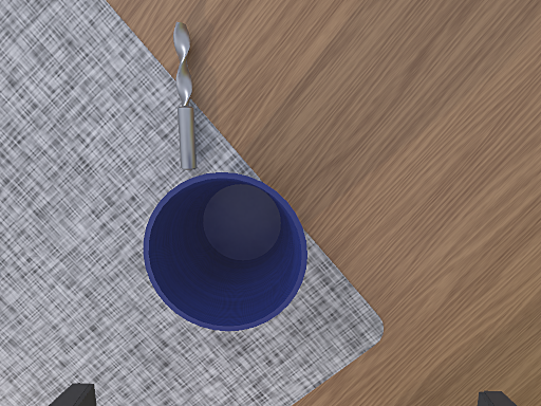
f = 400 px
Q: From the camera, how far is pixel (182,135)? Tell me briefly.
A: The camera is 10.4 inches from pixel (182,135).
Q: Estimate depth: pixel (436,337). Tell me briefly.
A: Roughly 11.5 inches from the viewpoint.
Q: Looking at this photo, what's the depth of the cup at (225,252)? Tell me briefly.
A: The depth is 11.2 inches.
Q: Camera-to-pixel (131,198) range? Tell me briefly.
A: 11.2 inches from the camera.
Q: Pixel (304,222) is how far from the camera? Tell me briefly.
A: Depth: 11.1 inches.
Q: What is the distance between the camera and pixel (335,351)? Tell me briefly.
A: Somewhere near 11.7 inches.
